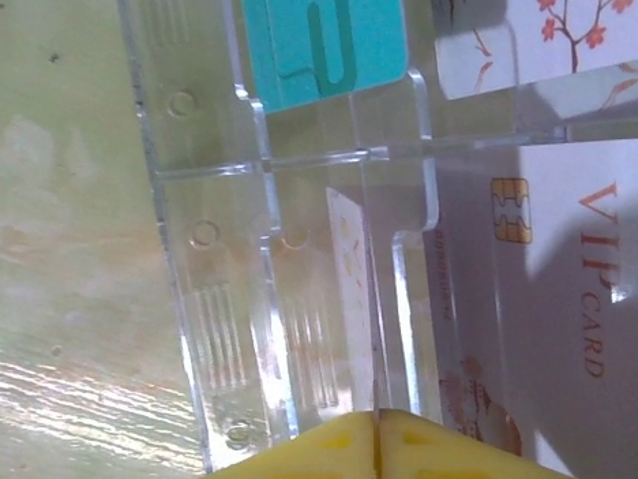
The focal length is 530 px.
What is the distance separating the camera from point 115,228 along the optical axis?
0.152 m

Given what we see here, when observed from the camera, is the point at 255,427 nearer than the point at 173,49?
No

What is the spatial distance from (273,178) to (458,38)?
70 mm

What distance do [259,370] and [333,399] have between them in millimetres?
24

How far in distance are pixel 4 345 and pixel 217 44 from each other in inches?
3.98

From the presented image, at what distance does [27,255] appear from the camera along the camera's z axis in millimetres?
150

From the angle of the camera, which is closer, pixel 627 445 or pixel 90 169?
pixel 627 445

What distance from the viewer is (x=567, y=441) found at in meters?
0.079

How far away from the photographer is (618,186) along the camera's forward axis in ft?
0.217

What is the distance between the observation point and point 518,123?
0.300 ft

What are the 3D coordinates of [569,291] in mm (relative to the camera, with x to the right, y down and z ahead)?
(36, 7, 73)

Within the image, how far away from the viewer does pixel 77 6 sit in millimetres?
141

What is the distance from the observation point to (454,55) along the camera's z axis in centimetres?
10.2

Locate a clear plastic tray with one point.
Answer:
(187, 172)

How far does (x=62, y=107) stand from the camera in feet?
0.476

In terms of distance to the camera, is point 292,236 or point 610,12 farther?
point 292,236

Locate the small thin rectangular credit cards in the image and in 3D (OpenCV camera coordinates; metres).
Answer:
[567, 295], at (0.035, 0.008, 0.073)

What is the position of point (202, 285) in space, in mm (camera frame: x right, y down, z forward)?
(-33, 13, 157)

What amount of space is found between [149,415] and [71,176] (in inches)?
2.83
